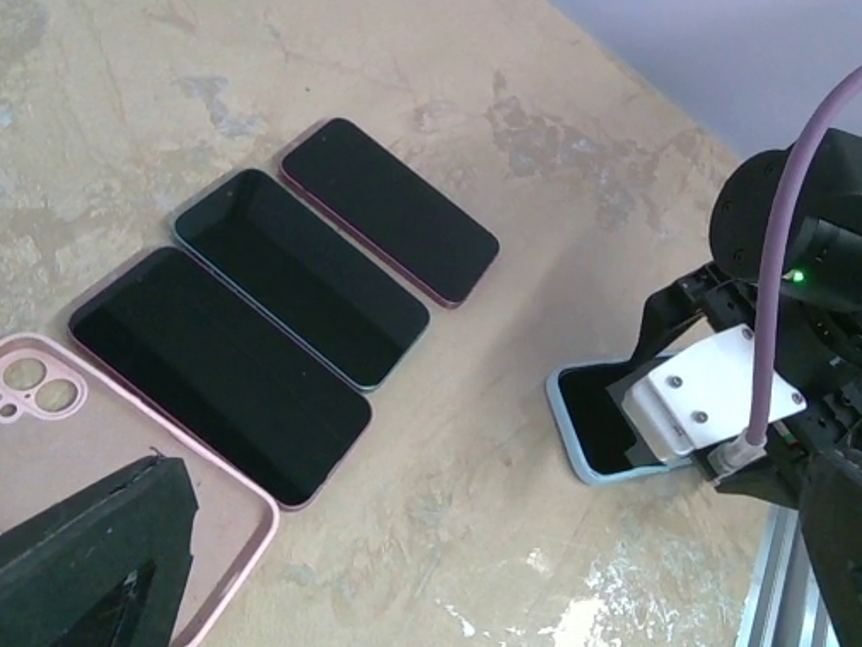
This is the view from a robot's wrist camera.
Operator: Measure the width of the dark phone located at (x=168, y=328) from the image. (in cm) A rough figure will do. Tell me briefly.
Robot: roughly 7 cm
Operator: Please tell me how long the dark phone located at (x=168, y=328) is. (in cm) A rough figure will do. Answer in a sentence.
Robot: It's about 14 cm long.
